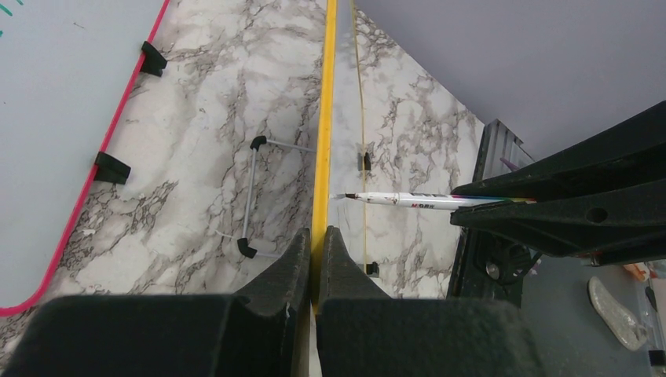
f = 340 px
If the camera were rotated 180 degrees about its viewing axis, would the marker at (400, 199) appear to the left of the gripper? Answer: Yes
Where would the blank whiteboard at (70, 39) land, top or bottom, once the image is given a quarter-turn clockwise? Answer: Top
